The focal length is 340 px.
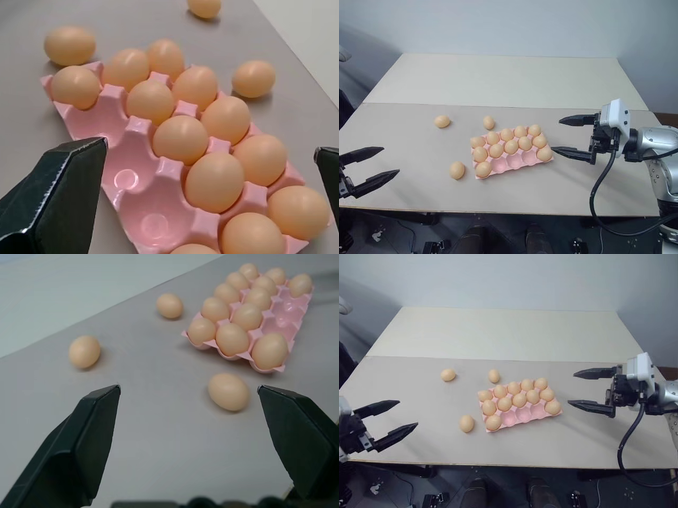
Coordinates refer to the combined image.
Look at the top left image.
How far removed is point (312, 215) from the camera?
216 mm

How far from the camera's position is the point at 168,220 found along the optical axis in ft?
0.751

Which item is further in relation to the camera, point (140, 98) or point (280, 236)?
point (140, 98)

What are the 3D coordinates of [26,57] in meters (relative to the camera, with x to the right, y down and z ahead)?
(-0.140, -0.068, 0.337)

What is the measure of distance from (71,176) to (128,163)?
18.1 cm

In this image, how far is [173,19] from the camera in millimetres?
413

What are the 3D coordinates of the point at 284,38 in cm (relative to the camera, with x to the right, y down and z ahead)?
(14.8, -11.4, 42.6)

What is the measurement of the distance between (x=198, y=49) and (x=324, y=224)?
231 millimetres

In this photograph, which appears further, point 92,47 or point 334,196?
point 92,47

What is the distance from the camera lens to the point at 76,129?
26.8 cm

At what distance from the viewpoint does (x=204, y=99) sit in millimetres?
289

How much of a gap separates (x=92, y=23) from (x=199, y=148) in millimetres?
223

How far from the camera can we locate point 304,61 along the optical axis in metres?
0.396

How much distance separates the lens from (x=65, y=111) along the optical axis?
26.3 cm

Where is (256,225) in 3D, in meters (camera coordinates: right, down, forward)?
(0.054, 0.061, 0.205)

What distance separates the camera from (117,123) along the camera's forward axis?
27.7cm

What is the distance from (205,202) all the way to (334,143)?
0.162 metres

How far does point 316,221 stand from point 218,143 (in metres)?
0.087

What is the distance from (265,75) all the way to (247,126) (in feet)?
0.246

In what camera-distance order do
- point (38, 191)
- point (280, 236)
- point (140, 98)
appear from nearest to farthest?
point (38, 191), point (280, 236), point (140, 98)

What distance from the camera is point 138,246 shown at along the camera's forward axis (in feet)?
0.651

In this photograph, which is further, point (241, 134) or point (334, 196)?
point (241, 134)

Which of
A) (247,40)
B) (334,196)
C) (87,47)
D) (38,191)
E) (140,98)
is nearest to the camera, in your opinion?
(38,191)
